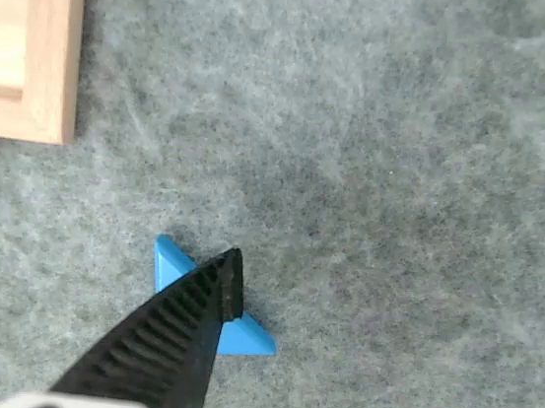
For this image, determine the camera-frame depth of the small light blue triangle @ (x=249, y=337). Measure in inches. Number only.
5.5

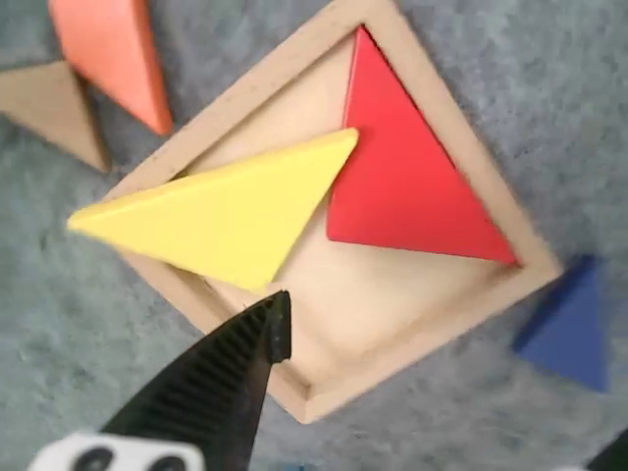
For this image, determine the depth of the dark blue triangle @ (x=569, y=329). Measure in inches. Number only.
6.9

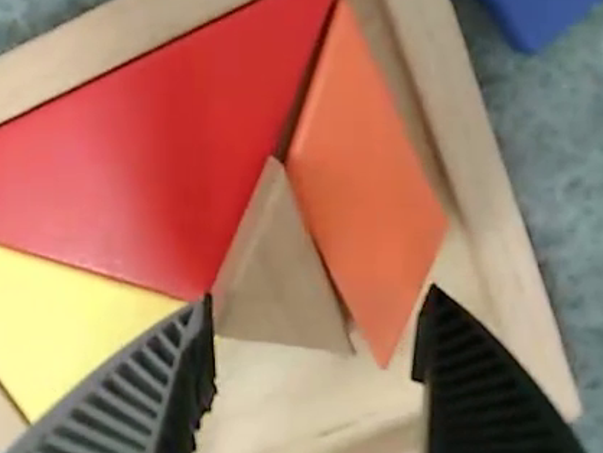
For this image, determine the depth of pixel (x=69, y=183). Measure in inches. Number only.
4.5

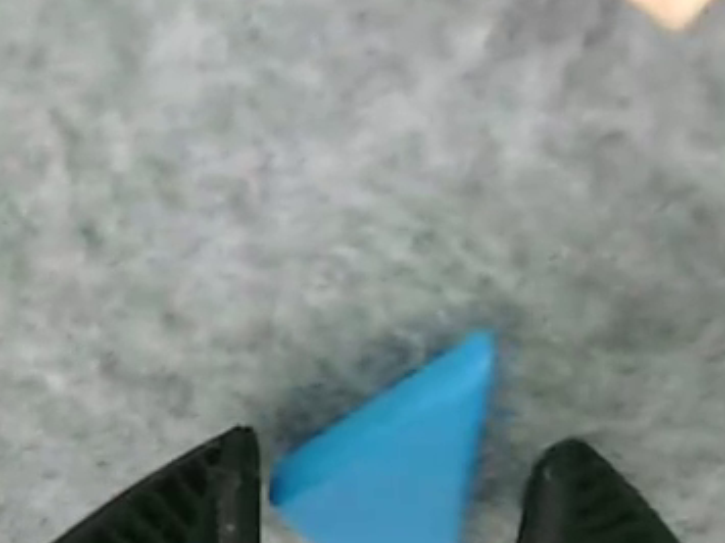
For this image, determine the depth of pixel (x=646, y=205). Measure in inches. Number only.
4.3

